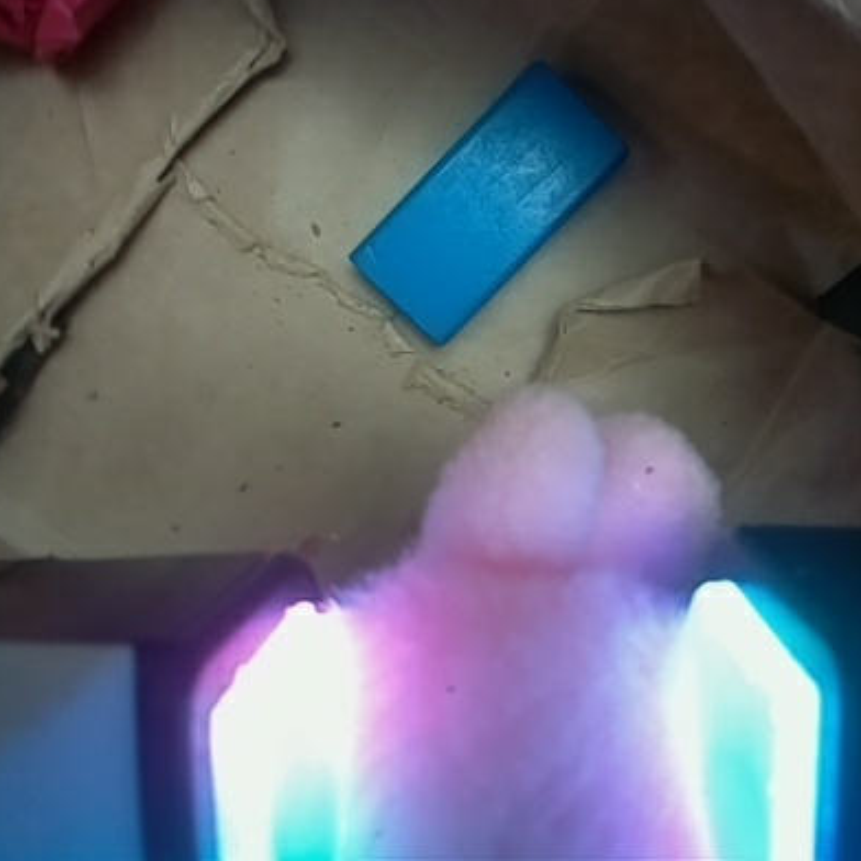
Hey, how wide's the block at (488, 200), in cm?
Roughly 3.2 cm.
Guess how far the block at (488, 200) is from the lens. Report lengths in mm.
Maybe 178 mm.
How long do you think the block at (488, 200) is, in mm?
Around 70 mm, longest side.
